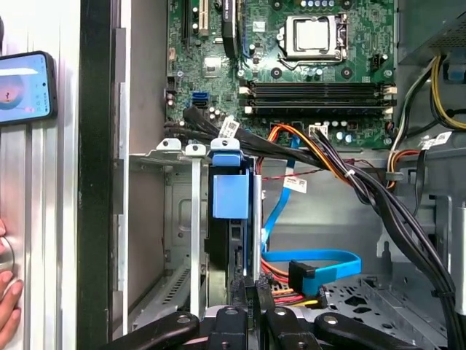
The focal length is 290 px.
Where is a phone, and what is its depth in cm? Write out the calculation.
Position in the image: (25, 87)
Opposite edges: (26, 53), (29, 121)
Size in pixels = sqrt((29 - 26)**2 + (121 - 53)**2) = 68 px
Physical size ~ 7.8 cm
Distance from the camera = focal length * physical size / size in pixels = 290 * 7.8 / 68 = 33.3 cm
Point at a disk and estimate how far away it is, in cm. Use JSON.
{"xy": [231, 211], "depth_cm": 17.2}
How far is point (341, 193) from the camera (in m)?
0.32
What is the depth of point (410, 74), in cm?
31.0
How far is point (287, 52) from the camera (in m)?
0.30
